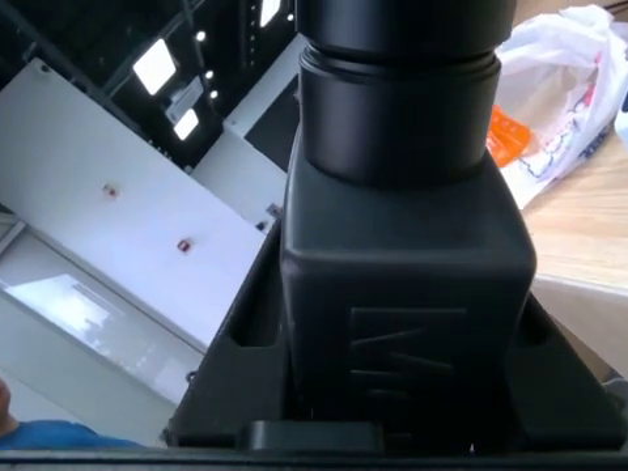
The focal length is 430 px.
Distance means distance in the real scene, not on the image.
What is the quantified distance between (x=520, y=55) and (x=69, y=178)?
3.343 m

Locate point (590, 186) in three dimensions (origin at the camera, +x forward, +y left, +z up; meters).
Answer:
(0.406, -0.277, 0.049)

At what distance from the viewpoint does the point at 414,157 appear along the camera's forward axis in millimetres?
65

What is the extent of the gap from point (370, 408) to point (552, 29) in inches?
24.84

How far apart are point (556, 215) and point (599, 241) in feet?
0.264

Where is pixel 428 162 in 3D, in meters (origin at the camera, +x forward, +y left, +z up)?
(0.065, -0.018, 0.011)

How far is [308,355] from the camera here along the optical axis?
0.069 m

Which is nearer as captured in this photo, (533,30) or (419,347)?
(419,347)

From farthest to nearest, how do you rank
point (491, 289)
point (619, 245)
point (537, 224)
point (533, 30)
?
point (533, 30) > point (537, 224) > point (619, 245) > point (491, 289)

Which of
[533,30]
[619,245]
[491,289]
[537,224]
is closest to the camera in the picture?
[491,289]

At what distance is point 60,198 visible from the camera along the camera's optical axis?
10.571 ft

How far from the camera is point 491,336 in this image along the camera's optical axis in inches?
2.54

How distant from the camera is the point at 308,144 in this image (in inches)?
2.86

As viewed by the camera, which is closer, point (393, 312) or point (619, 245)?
point (393, 312)

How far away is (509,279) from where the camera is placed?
2.29 inches

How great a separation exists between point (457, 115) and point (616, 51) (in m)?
0.518

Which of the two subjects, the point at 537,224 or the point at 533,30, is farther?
the point at 533,30

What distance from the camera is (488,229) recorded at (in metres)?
0.061

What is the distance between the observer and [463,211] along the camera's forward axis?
2.52 inches

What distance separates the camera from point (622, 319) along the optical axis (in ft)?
1.122

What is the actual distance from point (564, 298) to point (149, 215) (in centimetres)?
321.9

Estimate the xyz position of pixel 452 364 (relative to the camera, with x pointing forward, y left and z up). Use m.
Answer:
(0.068, -0.023, -0.021)

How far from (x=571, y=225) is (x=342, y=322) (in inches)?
16.27
